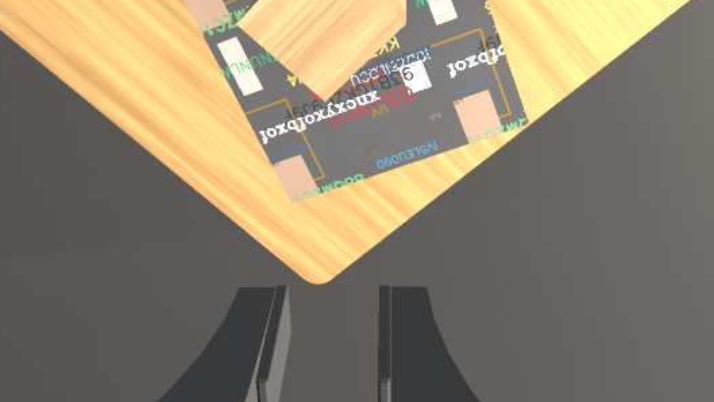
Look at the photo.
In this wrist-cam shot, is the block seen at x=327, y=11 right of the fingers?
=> No
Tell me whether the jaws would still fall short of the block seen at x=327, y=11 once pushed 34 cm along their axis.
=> No
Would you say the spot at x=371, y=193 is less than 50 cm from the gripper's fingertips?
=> Yes
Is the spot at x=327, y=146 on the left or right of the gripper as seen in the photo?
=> left
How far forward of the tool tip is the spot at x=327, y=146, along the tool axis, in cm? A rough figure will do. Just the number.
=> 21
